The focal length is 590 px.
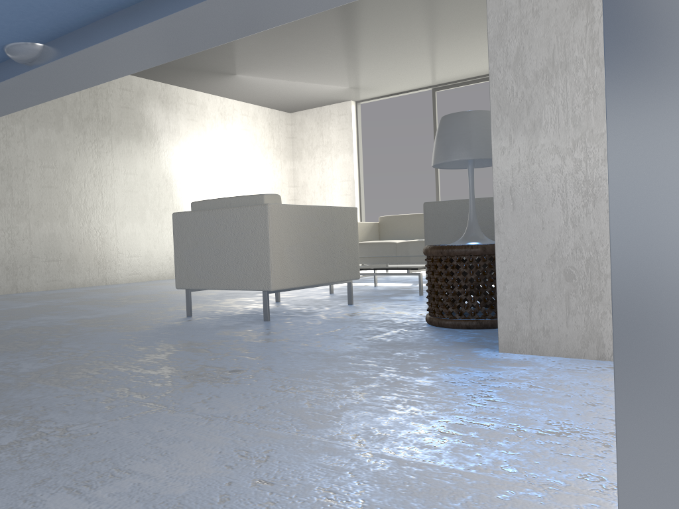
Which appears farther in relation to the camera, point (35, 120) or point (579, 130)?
point (35, 120)

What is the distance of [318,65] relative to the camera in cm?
703

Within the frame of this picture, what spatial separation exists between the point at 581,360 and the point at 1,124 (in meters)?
6.01

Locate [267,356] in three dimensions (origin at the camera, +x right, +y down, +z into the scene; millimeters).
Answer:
(-249, 354, 2034)

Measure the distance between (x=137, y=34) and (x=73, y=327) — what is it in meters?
2.52

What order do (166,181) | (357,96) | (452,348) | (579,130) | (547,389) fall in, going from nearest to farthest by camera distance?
1. (547,389)
2. (579,130)
3. (452,348)
4. (166,181)
5. (357,96)

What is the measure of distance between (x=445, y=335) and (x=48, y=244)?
17.3ft

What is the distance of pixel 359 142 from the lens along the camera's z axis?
892cm

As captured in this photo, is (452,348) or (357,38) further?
(357,38)

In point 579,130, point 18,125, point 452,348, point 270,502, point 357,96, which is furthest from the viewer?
point 357,96

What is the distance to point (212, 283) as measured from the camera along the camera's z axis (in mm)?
3183

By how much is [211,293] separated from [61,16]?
13.4 feet

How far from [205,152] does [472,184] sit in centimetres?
601

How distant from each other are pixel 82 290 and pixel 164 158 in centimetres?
223

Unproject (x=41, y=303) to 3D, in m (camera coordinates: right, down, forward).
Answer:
(-2.32, 0.38, 4.58)

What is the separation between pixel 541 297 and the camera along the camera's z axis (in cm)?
186

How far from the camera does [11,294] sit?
5800mm

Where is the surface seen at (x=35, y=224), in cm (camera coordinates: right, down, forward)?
(-316, -31, 612)

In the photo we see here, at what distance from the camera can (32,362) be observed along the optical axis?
211 cm

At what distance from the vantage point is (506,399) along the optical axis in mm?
1387

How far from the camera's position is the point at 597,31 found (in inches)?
68.1

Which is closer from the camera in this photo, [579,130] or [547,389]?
[547,389]

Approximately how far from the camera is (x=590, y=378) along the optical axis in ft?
5.11
